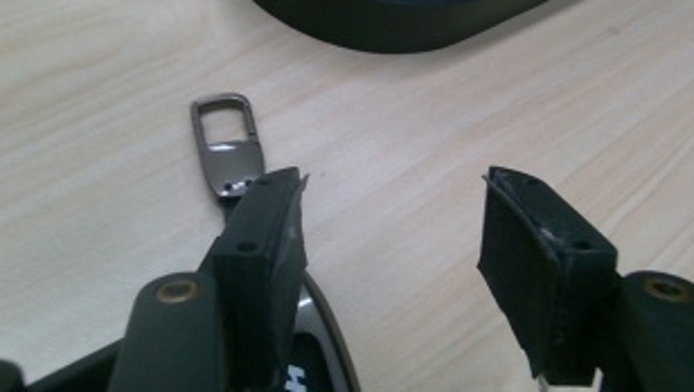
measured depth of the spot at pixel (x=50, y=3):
0.180 meters
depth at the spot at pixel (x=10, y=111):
0.163 meters
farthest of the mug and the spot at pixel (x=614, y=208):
mug not visible
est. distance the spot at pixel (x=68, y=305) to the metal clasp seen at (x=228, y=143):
0.070 meters
